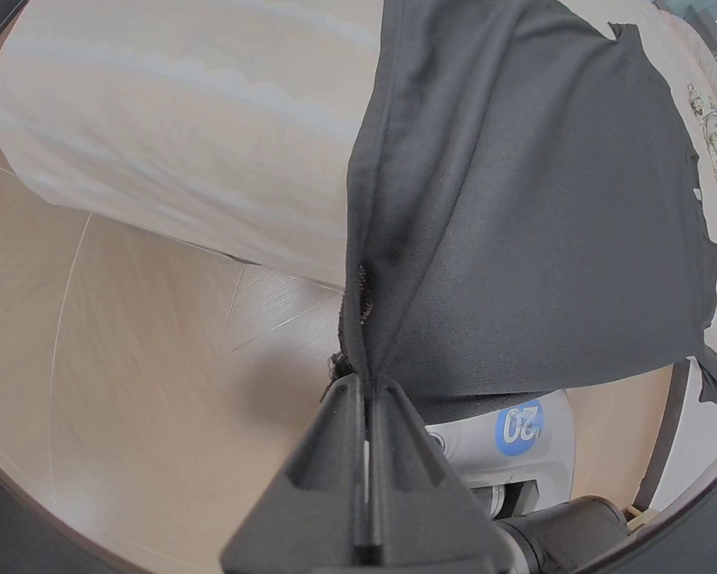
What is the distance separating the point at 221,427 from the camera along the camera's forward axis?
0.53 m

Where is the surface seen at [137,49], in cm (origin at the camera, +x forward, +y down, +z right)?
(11.3, -15.2, -15.4)

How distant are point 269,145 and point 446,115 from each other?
11.1cm

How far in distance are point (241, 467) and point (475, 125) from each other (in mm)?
694

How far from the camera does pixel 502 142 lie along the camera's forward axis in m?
0.16

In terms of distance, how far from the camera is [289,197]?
6.54 inches

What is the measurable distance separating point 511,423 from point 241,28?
52.6 cm

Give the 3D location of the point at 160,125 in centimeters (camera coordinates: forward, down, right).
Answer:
(13.3, -9.6, -12.6)

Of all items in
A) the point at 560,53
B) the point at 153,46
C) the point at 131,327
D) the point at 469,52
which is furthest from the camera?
the point at 131,327

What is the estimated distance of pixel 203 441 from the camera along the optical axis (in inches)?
20.33

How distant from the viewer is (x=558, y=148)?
171 mm

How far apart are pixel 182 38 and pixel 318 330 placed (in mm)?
524

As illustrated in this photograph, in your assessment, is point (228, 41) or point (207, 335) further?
point (207, 335)

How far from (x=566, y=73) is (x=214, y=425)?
0.78 meters

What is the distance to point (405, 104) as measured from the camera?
14.5 cm

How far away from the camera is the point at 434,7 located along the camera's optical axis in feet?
0.50

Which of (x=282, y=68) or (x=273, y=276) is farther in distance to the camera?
(x=273, y=276)

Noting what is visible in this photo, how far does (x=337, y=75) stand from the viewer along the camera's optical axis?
0.14 metres

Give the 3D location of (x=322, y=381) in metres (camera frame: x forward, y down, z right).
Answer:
(0.574, 0.197, -0.075)

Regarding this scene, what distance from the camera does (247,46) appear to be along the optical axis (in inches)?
5.05

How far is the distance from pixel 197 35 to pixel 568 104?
31.0 centimetres

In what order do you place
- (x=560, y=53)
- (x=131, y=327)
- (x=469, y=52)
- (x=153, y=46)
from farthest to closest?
(x=131, y=327) → (x=560, y=53) → (x=469, y=52) → (x=153, y=46)
